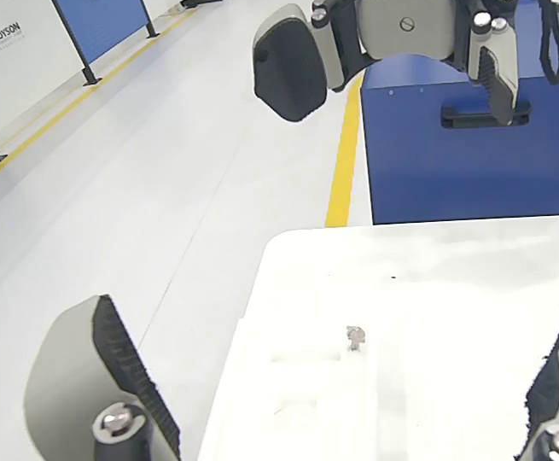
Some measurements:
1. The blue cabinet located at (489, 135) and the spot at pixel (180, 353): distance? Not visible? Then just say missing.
In the real scene, the blue cabinet located at (489, 135) and the spot at pixel (180, 353) are separated by 3.8 feet, point to point.
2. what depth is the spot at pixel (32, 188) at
The camera is separated from the spot at pixel (32, 188) by 9.2 feet.
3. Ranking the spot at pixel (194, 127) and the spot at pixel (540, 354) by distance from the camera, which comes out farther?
Out of the spot at pixel (194, 127) and the spot at pixel (540, 354), the one further from the camera is the spot at pixel (194, 127).
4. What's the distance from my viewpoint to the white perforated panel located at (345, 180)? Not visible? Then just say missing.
missing
